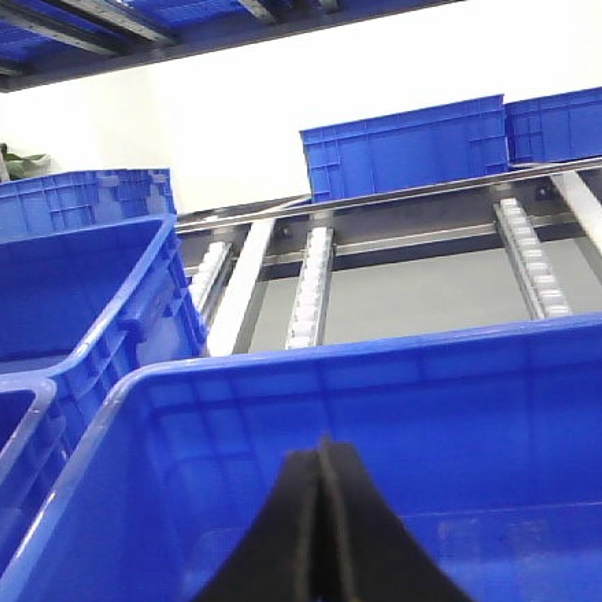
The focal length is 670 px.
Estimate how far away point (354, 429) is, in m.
0.475
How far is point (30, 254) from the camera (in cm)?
78.7
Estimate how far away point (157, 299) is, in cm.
65.7
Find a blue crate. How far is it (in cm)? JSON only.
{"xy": [446, 143], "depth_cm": 132.4}
